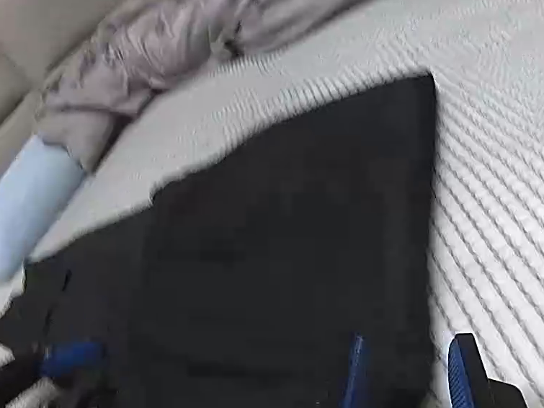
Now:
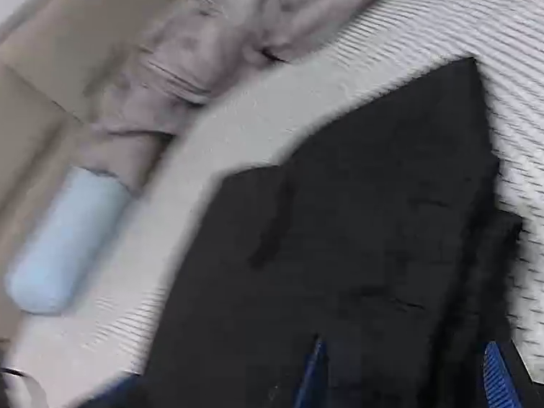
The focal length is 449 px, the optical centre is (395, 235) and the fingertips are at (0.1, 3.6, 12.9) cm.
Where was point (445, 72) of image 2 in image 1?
[400, 84]
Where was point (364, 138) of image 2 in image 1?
[320, 138]
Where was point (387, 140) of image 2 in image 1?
[341, 143]
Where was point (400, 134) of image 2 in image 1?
[354, 138]
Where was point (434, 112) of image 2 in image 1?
[385, 120]
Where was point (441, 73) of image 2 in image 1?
[396, 85]
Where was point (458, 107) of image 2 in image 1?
[409, 119]
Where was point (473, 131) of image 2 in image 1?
[421, 142]
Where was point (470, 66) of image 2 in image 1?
[426, 81]
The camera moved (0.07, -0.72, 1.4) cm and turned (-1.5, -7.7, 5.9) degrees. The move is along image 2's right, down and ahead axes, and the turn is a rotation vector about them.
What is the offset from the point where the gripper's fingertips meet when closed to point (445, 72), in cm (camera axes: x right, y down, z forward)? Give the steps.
Match in image 1: (400, 84)
Lens distortion: small
With the camera's turn undone = (400, 84) rotated by (1.5, 7.7, -5.9) degrees = (444, 67)
Shift in y = 67 − 72 = -5 px, too small to triangulate
Estimated depth ≈ 32.2 cm
Right of the camera ≈ 3.8 cm
Down from the camera ≈ -12.3 cm
Offset = (right, down, depth) − fingertips = (3.8, -12.3, 32.2) − (0.1, 3.6, 12.9) = (3.7, -15.9, 19.3) cm
If I closed now, would that point be between the fingertips? no
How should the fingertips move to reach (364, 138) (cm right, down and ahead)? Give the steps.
Match in image 1: (320, 138)
Lens distortion: small
With the camera's turn undone = (320, 138) rotated by (1.5, 7.7, -5.9) degrees = (371, 132)
Shift in x = 371 − 364 = 7 px, too small to triangulate
Estimated depth ≈ 31.3 cm
Right of the camera = (x − centre x) × depth ÷ focal length = (364 − 395) × 31.3 ÷ 449 = -2.2 cm
Down from the camera = (y − centre y) × depth ÷ focal length = (138 − 235) × 31.3 ÷ 449 = -6.8 cm
Offset = (right, down, depth) − fingertips = (-2.2, -6.8, 31.3) − (0.1, 3.6, 12.9) = (-2.3, -10.4, 18.4) cm
If I closed now, would that point be between the fingertips? no
